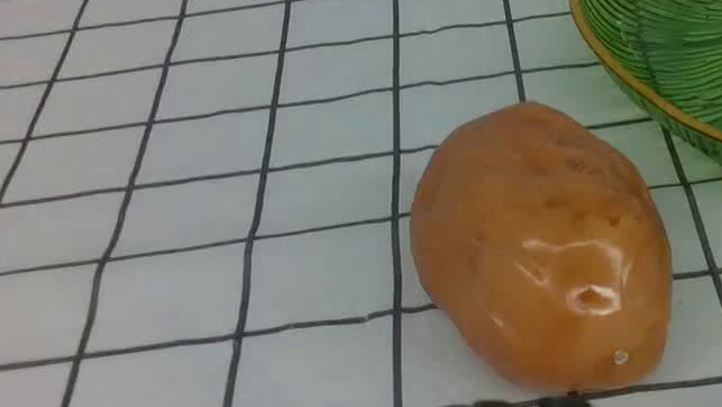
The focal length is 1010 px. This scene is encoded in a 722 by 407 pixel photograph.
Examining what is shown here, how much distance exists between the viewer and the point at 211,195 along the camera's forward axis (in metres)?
0.37

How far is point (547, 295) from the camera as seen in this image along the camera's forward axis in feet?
0.76

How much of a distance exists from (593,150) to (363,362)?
9.2 cm

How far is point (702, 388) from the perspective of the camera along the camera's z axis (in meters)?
0.26

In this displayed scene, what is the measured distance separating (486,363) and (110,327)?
119 mm

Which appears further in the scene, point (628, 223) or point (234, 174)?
point (234, 174)

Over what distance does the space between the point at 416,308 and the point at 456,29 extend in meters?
0.16

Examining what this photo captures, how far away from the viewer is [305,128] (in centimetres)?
38.9

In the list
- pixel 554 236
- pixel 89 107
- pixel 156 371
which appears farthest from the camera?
pixel 89 107

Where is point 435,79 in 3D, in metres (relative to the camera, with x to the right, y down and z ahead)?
(0.029, -0.049, 0.398)

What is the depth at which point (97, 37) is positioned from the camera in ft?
1.55

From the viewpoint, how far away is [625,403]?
0.863 feet

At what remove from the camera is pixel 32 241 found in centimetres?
36.8

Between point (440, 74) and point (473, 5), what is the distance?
0.175 ft

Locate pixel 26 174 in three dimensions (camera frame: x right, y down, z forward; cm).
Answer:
(-12.3, -1.0, 40.1)

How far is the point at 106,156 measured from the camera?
400mm

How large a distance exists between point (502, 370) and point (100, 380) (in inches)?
4.87

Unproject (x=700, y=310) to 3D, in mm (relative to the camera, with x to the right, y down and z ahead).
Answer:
(97, 31, 281)

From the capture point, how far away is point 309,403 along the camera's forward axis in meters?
0.29

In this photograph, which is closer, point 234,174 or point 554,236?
point 554,236

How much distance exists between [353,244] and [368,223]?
0.035 ft

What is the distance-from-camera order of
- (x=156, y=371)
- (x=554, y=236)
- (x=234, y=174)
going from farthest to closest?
1. (x=234, y=174)
2. (x=156, y=371)
3. (x=554, y=236)

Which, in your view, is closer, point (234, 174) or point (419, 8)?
point (234, 174)
